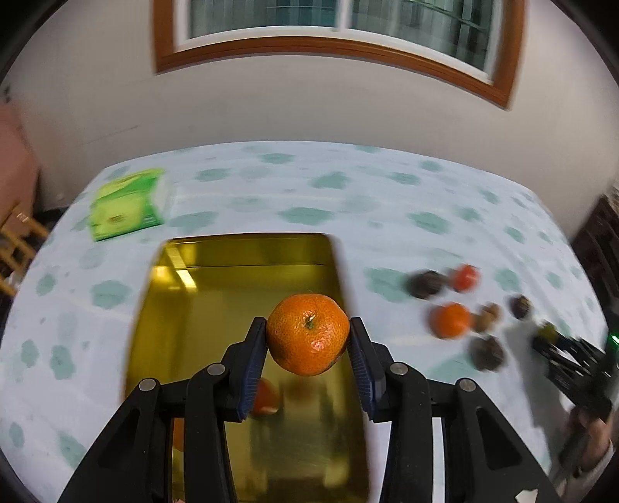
the point at x=131, y=384 camera distance:
12.8 cm
the orange fruit at x=265, y=399 distance from lens:
15.5 cm
farthest of the green tissue pack at x=126, y=203 and the orange mandarin at x=308, y=335:
the green tissue pack
the gold toffee tin at x=232, y=279 depth (from camera):
24.4 cm
the point at x=308, y=432 distance from lens:
15.6 cm
